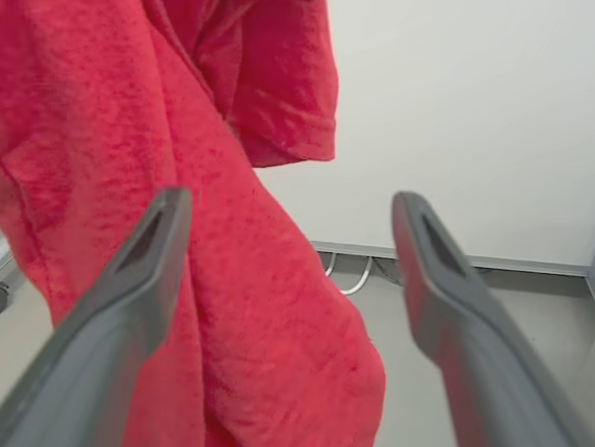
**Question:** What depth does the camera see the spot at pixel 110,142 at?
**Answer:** Close to 0.117m.

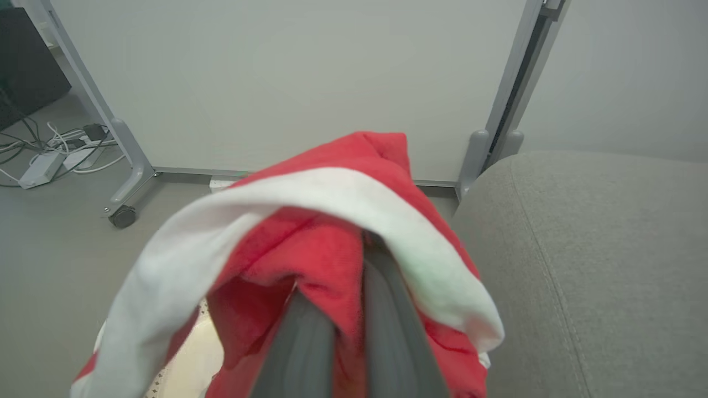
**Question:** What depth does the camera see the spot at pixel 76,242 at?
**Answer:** Close to 0.701m.

